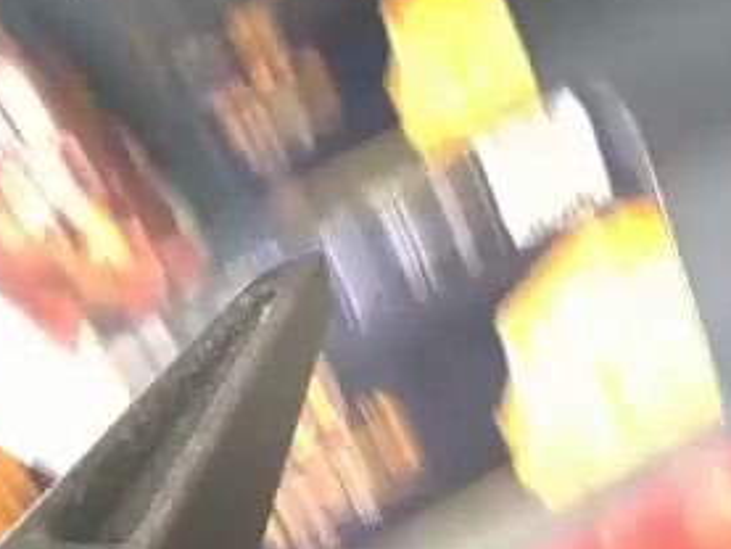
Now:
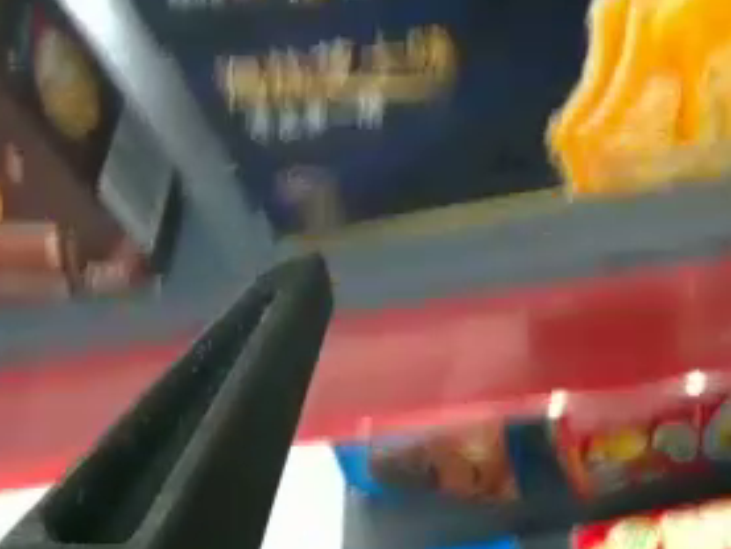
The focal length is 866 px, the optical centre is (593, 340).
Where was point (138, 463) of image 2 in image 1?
on the gripper
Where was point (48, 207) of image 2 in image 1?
out of view
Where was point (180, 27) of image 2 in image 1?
hidden
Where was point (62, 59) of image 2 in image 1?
hidden
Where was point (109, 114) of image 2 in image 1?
out of view
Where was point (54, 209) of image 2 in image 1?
out of view
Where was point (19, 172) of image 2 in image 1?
out of view
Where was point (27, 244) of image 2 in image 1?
out of view
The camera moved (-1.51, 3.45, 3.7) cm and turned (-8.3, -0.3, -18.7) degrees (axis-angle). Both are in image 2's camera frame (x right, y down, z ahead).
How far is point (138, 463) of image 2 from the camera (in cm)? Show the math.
Match in image 1: it moves with the camera, so can't triangulate
Estimated depth ≈ 8.8 cm
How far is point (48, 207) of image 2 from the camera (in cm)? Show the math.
Match in image 1: out of view, so can't triangulate
Estimated depth ≈ 21.5 cm
